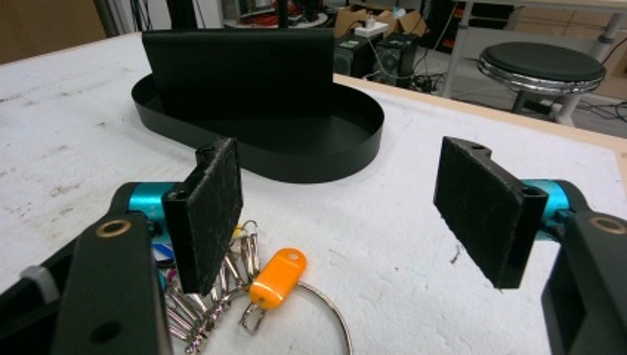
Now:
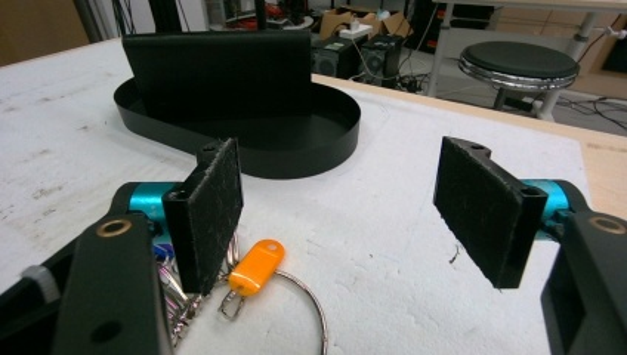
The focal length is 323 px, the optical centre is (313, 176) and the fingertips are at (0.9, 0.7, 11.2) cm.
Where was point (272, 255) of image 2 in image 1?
[294, 265]
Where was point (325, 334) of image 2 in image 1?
[351, 353]
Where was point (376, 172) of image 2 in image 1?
[399, 178]
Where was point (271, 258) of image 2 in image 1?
[293, 268]
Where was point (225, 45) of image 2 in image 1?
[246, 43]
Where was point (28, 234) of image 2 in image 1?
[46, 233]
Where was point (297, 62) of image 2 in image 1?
[320, 62]
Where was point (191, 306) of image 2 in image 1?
[210, 318]
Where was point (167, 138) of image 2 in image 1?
[185, 137]
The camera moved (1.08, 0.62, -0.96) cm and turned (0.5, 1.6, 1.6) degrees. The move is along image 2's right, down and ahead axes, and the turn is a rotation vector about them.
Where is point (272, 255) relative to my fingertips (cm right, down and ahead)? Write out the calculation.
Match in image 1: (294, 265)
Lens distortion: small
Corrected for the turn = (294, 265) rotated by (-0.5, -1.6, -1.6) degrees = (287, 269)
Shift in x = 287 - 272 = 15 px
Pixels from centre = 287 - 313 = -26 px
Depth = (focal length * move right - pixels from centre * move ahead) / shift = (323 * 1.08 - (-26) * (-0.96)) / 15 = (348.84 - 24.96) / 15 = 323.88 / 15 = 21.6 cm
Right of the camera = (x - centre x) * depth / focal length = (272 - 313) * 21.6 / 323 = -2.7 cm
Down from the camera = (y - centre y) * depth / focal length = (255 - 176) * 21.6 / 323 = 5.3 cm
From the fingertips = (right, down, depth) - fingertips = (-2.7, 5.3, 21.6) - (0.9, 0.7, 11.2) = (-3.6, 4.6, 10.4) cm
Between the fingers? no
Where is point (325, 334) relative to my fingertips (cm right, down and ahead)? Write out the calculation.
Match in image 1: (351, 353)
Lens distortion: small
Corrected for the turn = (351, 353) rotated by (-0.5, -1.6, -1.6) degrees = (347, 355)
Shift in x = 347 - 325 = 22 px
Pixels from centre = 347 - 313 = 34 px
Depth = (focal length * move right - pixels from centre * move ahead) / shift = (323 * 1.08 - 34 * (-0.96)) / 22 = (348.84 - (-32.64)) / 22 = 381.48 / 22 = 17.3 cm
Right of the camera = (x - centre x) * depth / focal length = (325 - 313) * 17.3 / 323 = 0.6 cm
Down from the camera = (y - centre y) * depth / focal length = (334 - 176) * 17.3 / 323 = 8.5 cm
From the fingertips = (right, down, depth) - fingertips = (0.6, 8.5, 17.3) - (0.9, 0.7, 11.2) = (-0.3, 7.8, 6.1) cm
Between the fingers? no
